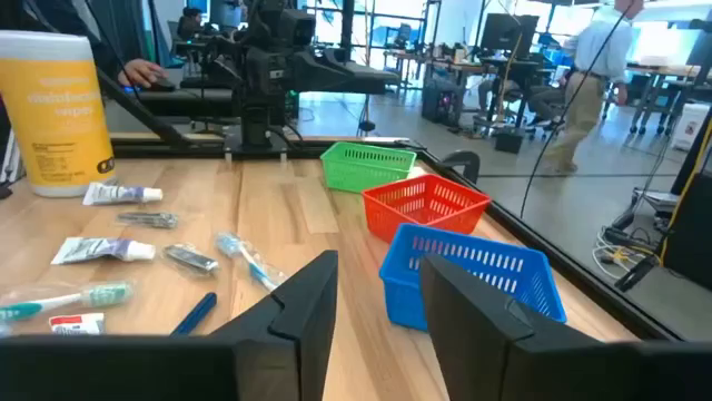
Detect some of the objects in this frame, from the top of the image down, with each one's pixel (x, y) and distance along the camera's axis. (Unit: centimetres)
- computer monitor: [502, 31], 410.1 cm
- office chair: [403, 36], 444.1 cm
- yellow disinfecting wipes canister: [50, 93], 45.4 cm
- green plastic basket: [347, 166], 59.6 cm
- toothpaste tube: [97, 193], 49.9 cm
- red plastic basket: [431, 201], 56.7 cm
- plastic wrapped metal item: [165, 221], 46.0 cm
- wrapped toothbrush: [229, 244], 43.4 cm
- toothpaste tube: [75, 250], 38.2 cm
- plastic wrapped metal item: [187, 256], 39.6 cm
- blue plastic basket: [522, 273], 37.2 cm
- wrapped toothbrush: [27, 303], 31.1 cm
- toothpaste tube: [90, 323], 29.9 cm

